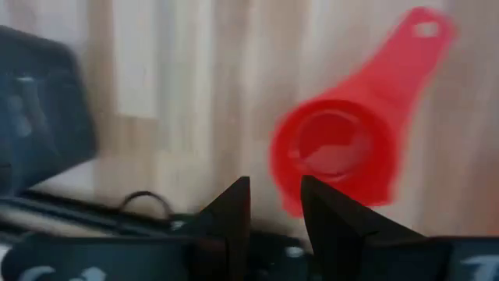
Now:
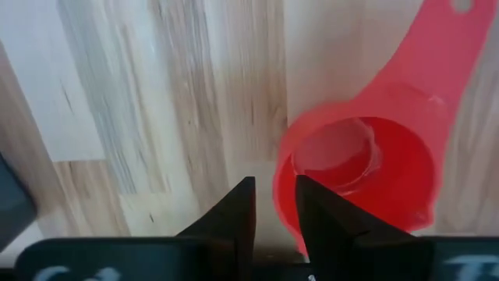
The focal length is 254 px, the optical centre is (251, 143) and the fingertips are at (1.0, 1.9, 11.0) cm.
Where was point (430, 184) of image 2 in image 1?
[390, 168]
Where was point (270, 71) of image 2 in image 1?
[287, 71]
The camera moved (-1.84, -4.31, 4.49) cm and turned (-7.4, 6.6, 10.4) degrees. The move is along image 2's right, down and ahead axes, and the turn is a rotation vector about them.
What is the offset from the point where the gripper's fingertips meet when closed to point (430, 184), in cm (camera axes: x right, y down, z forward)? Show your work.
Same point in image 1: (390, 168)
Lens distortion: small
Without the rotation = (390, 168) rotated by (7.4, -6.6, -10.4) degrees = (354, 113)
Shift in x = 354 - 430 = -76 px
Pixels from centre = 354 - 251 = 103 px
Depth = (focal length * move right - pixels from centre * move ahead) / shift = (254 * (-1.84) - 103 * 4.49) / (-76) = (-467.36 - 462.47) / (-76) = -929.83 / (-76) = 12.2 cm
Right of the camera = (x - centre x) * depth / focal length = (430 - 251) * 12.2 / 254 = 8.6 cm
Down from the camera = (y - centre y) * depth / focal length = (184 - 143) * 12.2 / 254 = 2.0 cm
Offset = (right, down, depth) - fingertips = (8.6, 2.0, 12.2) - (1.0, 1.9, 11.0) = (7.6, 0.1, 1.2) cm
Between the fingers? no
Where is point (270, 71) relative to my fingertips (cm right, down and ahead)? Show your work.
Same point in image 1: (287, 71)
Lens distortion: small
Without the rotation = (287, 71) rotated by (7.4, -6.6, -10.4) degrees = (241, 32)
Shift in y = 32 - 71 = -39 px
Pixels from centre = 32 - 143 = -111 px
Depth = (focal length * move down - pixels from centre * move ahead) / shift = (254 * (-4.31) - (-111) * 4.49) / (-39) = (-1094.74 - (-498.39)) / (-39) = -596.35 / (-39) = 15.3 cm
Right of the camera = (x - centre x) * depth / focal length = (270 - 251) * 15.3 / 254 = 1.1 cm
Down from the camera = (y - centre y) * depth / focal length = (71 - 143) * 15.3 / 254 = -4.3 cm
Offset = (right, down, depth) - fingertips = (1.1, -4.3, 15.3) - (1.0, 1.9, 11.0) = (0.1, -6.2, 4.3) cm
Between the fingers? no
